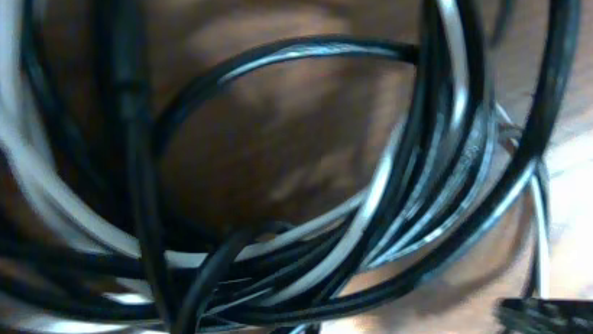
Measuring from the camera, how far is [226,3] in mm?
115

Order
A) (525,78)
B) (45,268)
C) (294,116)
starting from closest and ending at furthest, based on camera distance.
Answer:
(45,268) < (294,116) < (525,78)

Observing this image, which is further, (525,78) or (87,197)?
(525,78)

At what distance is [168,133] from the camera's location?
0.365ft

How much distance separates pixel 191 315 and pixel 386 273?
69mm

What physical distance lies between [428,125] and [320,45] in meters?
0.034

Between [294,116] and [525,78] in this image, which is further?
[525,78]

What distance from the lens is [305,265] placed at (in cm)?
11.6

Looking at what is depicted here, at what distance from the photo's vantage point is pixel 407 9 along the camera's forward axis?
14.0cm

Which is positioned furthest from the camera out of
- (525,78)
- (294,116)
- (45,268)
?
(525,78)

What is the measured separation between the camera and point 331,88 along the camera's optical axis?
13.1 centimetres

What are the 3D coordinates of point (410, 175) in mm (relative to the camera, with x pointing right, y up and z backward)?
(29, -2, -118)

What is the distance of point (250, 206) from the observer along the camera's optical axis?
0.125 m

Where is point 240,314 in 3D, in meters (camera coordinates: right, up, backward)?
(-0.014, -0.036, -0.114)

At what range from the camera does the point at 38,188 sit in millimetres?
97

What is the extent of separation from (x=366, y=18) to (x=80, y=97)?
0.077 m

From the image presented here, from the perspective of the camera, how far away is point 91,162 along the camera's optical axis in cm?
10.6

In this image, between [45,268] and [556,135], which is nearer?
[45,268]

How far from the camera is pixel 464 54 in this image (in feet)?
0.384

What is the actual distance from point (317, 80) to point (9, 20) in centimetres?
7.0

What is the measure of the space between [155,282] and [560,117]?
0.163 m

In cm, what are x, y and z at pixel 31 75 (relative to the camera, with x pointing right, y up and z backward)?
(-5.3, 1.8, -9.8)
